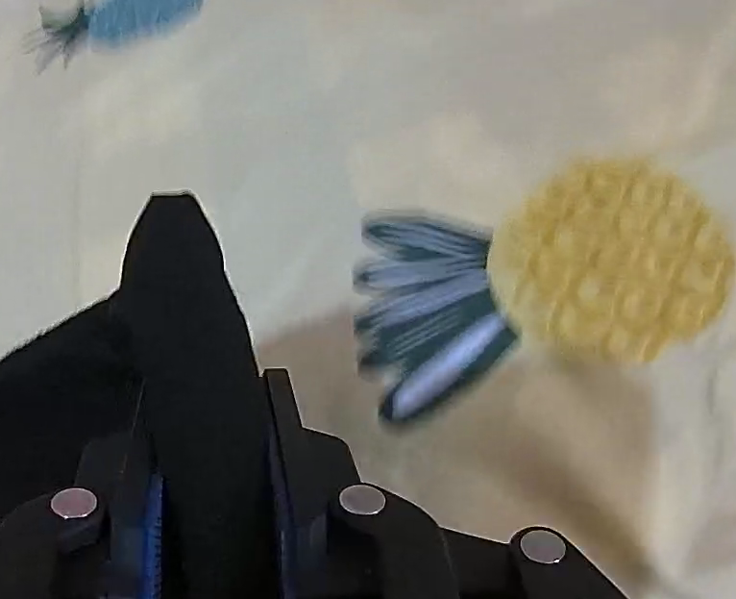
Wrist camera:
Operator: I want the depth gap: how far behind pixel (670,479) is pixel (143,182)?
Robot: 4.9 in
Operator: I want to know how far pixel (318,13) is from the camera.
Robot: 14.5 in
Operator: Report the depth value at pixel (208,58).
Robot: 14.4 in
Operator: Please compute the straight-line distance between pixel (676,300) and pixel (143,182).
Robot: 11.2 in
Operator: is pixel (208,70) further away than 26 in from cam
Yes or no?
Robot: no
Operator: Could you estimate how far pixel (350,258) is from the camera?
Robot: 10.4 in
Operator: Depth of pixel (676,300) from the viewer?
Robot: 9.0 in
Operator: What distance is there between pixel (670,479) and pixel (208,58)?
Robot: 14.3 in
